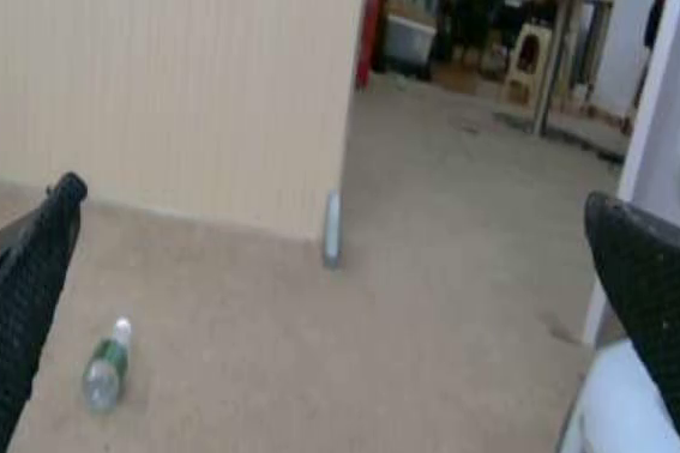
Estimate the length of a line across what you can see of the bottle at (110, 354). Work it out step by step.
True size ~ 15.0 cm
Edge pixels: (97, 411), (119, 318)
Size in the image = sqrt((119 - 97)**2 + (411 - 318)**2) = 96 px
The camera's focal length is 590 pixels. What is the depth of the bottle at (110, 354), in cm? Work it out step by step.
Distance from the camera = focal length * true size / size in the image = 590 * 15.0 / 96 = 92.2 cm
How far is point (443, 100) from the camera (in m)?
3.806
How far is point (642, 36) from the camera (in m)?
3.842
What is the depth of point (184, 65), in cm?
145.0
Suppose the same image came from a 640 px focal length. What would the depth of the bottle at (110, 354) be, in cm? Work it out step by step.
Distance from the camera = focal length * true size / size in the image = 640 * 15.0 / 96 = 100.0 cm
